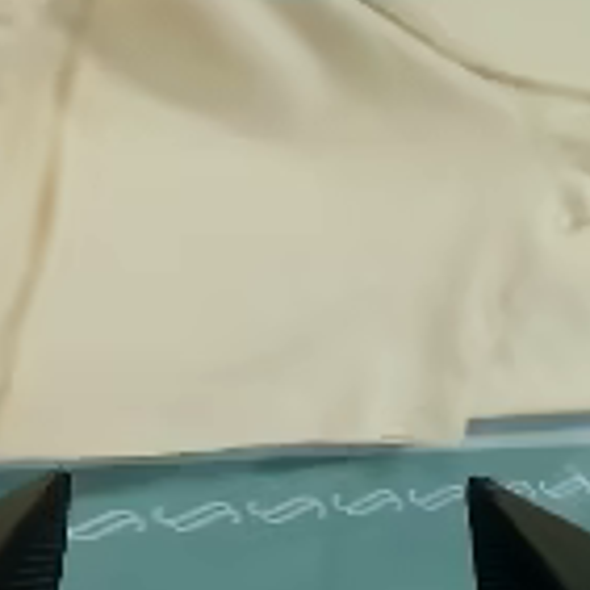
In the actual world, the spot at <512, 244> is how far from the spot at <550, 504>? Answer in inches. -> 4.5
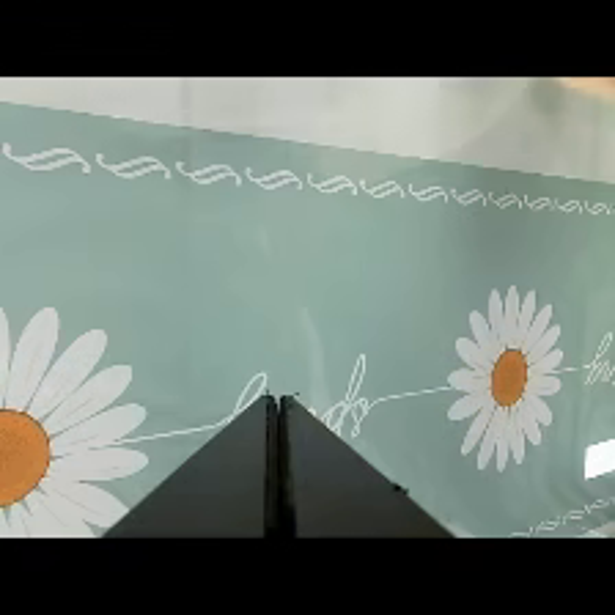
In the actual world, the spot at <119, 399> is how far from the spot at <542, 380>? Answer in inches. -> 11.9
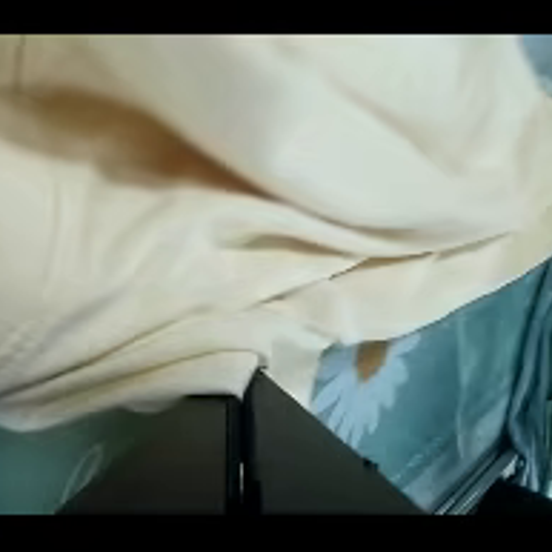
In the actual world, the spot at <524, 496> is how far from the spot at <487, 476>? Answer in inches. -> 1.3
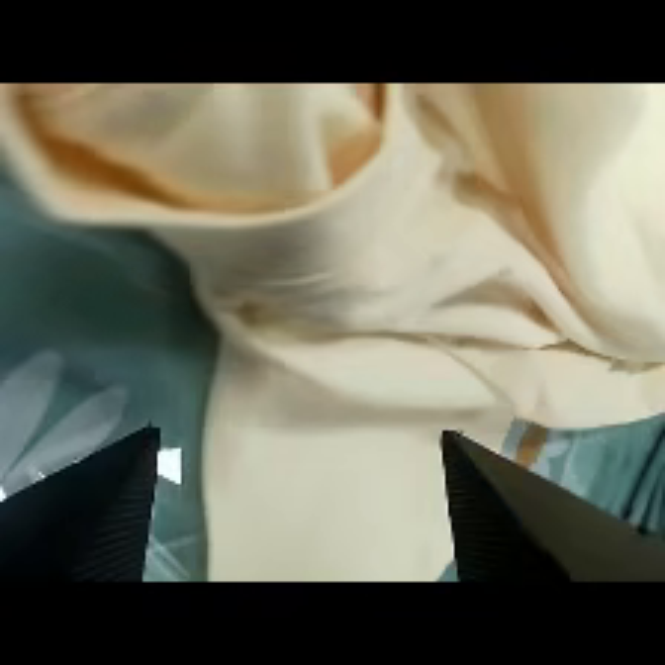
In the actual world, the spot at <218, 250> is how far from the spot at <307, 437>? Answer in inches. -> 3.3
